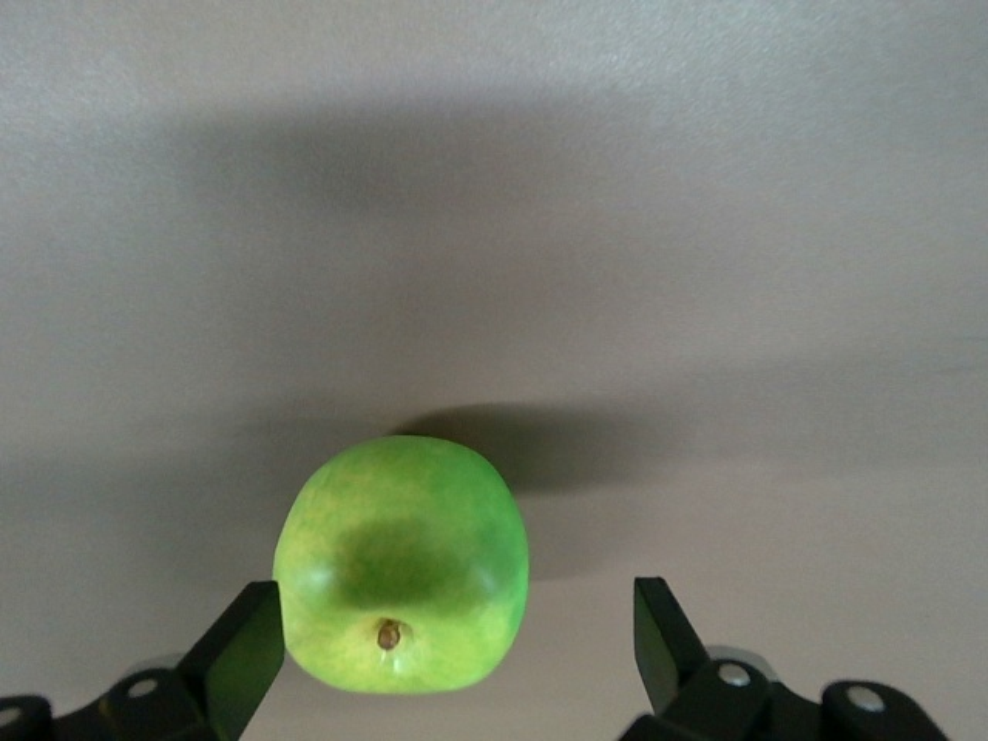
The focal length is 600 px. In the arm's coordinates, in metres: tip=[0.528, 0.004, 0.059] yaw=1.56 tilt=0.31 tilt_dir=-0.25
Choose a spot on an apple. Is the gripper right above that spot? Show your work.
Apple: pixel (402, 562)
Spot straight below the gripper: (460, 576)
Error right in the picture ~ -0.016 m
Error up in the picture ~ 0.006 m
Picture right, in the arm's axes = (cos(yaw), sin(yaw)) = (cos(1.56), sin(1.56)) = (0.011, 1.000)
Picture up, in the arm's axes = (-sin(yaw), cos(yaw)) = (-1.000, 0.011)
Move = error right * picture right + error up * picture up = -0.016 * (0.011, 1.000) + 0.006 * (-1.000, 0.011) = (-0.006, -0.016) m
New position = tip + move = (0.528, 0.004) + (-0.006, -0.016) = (0.522, -0.012) m
Distance to move = sqrt((-0.006)**2 + (-0.016)**2) = 0.017 m
Lined up (within 0.02 m)? 0.017 < 0.02, so yes
